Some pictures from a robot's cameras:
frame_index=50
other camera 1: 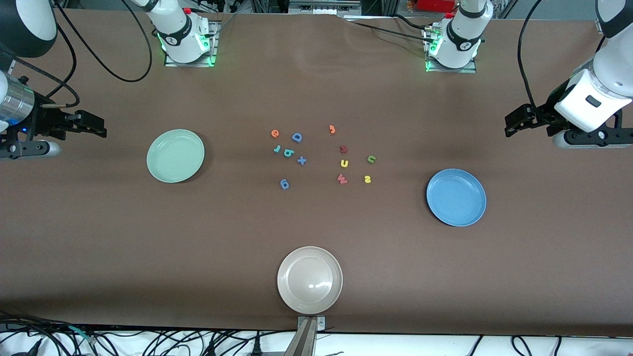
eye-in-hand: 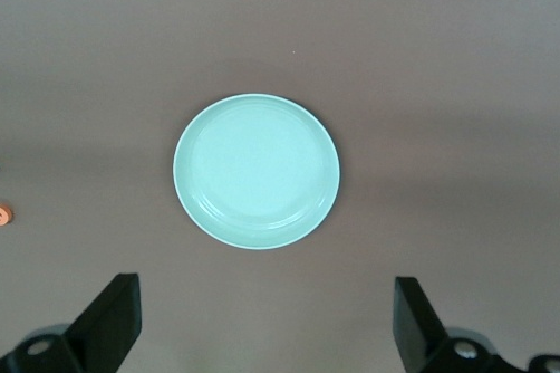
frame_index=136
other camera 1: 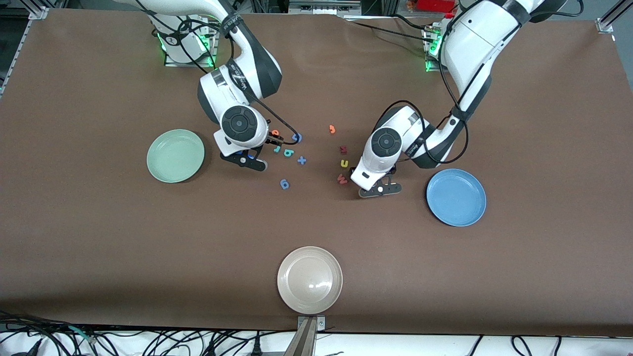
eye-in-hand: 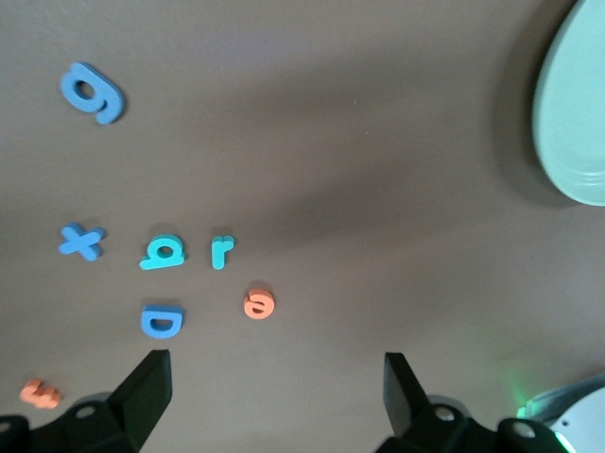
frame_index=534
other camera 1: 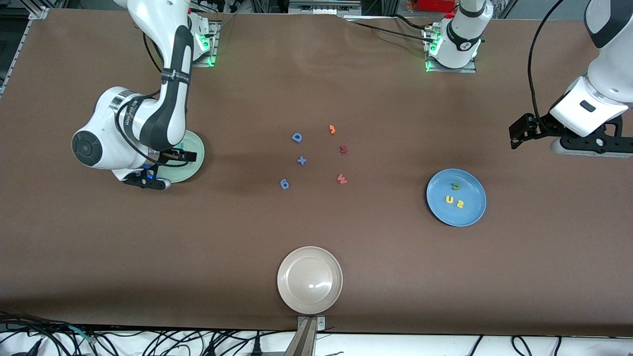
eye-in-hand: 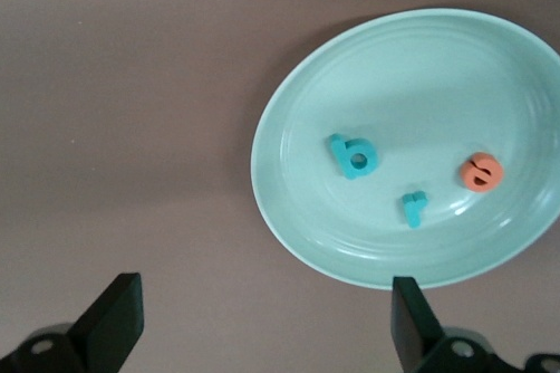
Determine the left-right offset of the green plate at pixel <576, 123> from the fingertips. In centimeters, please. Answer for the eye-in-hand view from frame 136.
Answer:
22.7 cm to the right.
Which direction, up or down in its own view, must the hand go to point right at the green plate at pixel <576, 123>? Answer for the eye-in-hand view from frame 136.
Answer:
Up.
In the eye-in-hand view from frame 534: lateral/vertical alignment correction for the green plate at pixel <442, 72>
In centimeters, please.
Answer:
9.5 cm to the right and 8.2 cm up.
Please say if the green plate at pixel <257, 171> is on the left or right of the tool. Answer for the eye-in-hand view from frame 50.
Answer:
Left.
